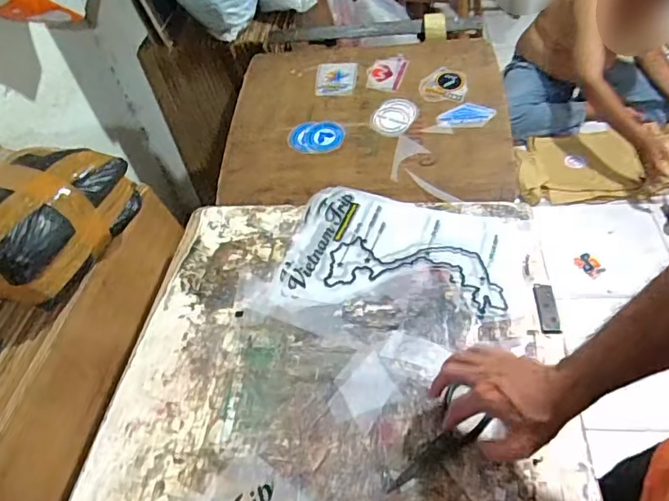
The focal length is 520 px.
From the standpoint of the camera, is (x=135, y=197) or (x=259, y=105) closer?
(x=135, y=197)

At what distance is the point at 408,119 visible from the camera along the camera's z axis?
102.9cm

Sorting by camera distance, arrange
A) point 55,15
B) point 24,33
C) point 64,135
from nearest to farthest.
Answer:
point 55,15, point 24,33, point 64,135

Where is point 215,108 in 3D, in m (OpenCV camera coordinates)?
(-0.345, -0.415, 1.505)

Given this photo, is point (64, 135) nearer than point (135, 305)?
No

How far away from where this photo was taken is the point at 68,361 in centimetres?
81.0

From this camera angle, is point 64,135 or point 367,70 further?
point 64,135

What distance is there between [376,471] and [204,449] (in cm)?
21.3

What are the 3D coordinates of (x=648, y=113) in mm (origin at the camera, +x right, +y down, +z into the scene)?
(1273, -553, 2008)

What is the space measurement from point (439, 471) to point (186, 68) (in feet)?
3.907

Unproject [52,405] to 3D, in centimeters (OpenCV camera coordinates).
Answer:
(-38.6, 20.8, 77.4)

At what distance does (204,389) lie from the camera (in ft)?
2.429

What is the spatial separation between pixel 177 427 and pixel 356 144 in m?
0.587

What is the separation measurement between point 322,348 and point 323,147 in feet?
1.474

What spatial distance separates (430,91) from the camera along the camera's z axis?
3.466 feet

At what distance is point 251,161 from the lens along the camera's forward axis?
1.034m

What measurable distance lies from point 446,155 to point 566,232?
98.9 centimetres

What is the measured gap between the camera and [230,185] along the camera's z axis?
99.9cm

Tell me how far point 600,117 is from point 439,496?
6.406 feet

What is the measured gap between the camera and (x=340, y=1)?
199.1cm

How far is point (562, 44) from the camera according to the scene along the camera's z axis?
188.0 cm

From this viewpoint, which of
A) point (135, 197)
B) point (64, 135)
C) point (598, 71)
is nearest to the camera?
point (135, 197)

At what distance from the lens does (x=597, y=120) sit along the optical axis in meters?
2.097
